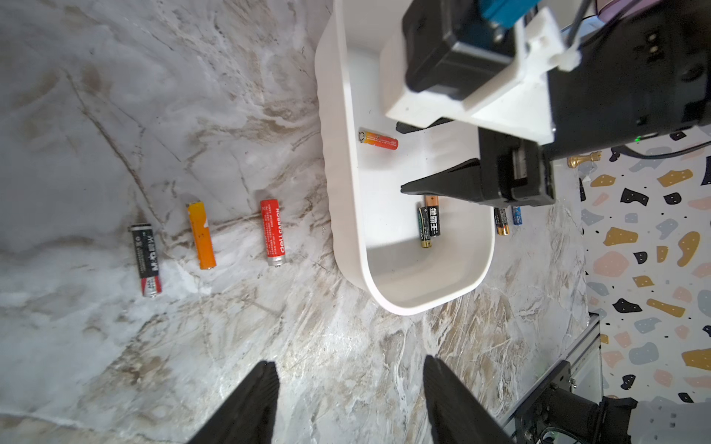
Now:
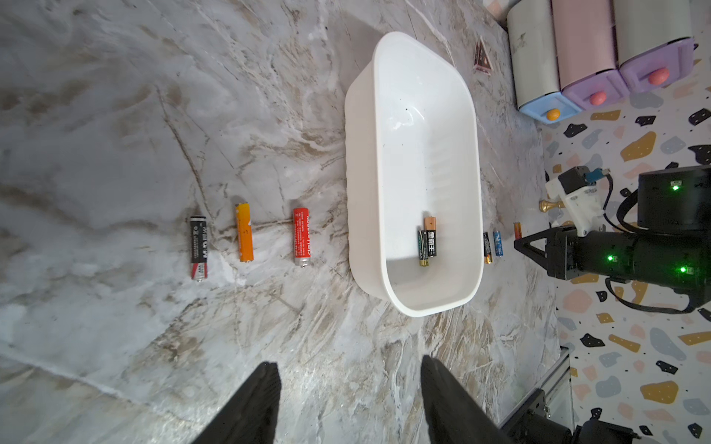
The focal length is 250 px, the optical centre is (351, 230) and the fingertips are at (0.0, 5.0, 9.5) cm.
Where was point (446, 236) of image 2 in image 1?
[450, 211]
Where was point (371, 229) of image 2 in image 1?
[350, 219]
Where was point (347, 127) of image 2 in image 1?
[318, 94]
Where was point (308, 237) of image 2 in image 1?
[280, 233]
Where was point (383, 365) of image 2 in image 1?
[383, 358]
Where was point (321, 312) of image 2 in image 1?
[305, 312]
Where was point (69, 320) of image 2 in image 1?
[5, 356]
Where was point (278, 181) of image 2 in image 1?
[239, 170]
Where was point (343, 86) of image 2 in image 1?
[312, 41]
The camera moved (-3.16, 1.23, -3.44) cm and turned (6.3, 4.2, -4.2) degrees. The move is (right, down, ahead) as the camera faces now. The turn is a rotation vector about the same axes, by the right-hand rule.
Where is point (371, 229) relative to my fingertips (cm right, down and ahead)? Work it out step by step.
Same point in image 1: (350, 219)
Lens distortion: small
With the camera's turn undone = (350, 219) rotated by (-6.3, -4.2, 4.2) degrees = (331, 246)
Shift in x = 331 - 371 = -40 px
Pixels from centre = 331 - 351 = -20 px
Depth = (focal length * move right - pixels from centre * move ahead) / shift = (250 * (-3.16) - (-20) * (-3.44)) / (-40) = (-790 - 68.8) / (-40) = -858.8 / (-40) = 21.5 cm
Right of the camera = (x - centre x) * depth / focal length = (371 - 351) * 21.5 / 250 = 1.7 cm
Down from the camera = (y - centre y) * depth / focal length = (229 - 230) * 21.5 / 250 = -0.1 cm
From the fingertips = (right, down, depth) - fingertips = (1.7, -0.1, 21.5) - (0.0, 5.0, 9.5) = (1.7, -5.1, 12.0) cm
Between the fingers? no
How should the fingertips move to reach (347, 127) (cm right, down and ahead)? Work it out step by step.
Same point in image 1: (318, 94)
Lens distortion: small
With the camera's turn undone = (318, 94) rotated by (-6.3, -4.2, 4.2) degrees = (310, 124)
Shift in x = 310 - 347 = -37 px
Pixels from centre = 310 - 351 = -41 px
Depth = (focal length * move right - pixels from centre * move ahead) / shift = (250 * (-3.16) - (-41) * (-3.44)) / (-37) = (-790 - 141.04) / (-37) = -931.04 / (-37) = 25.2 cm
Right of the camera: about -0.4 cm
Down from the camera: about -9.8 cm
From the fingertips = (right, down, depth) - fingertips = (-0.4, -9.8, 25.2) - (0.0, 5.0, 9.5) = (-0.4, -14.8, 15.7) cm
Between the fingers? no
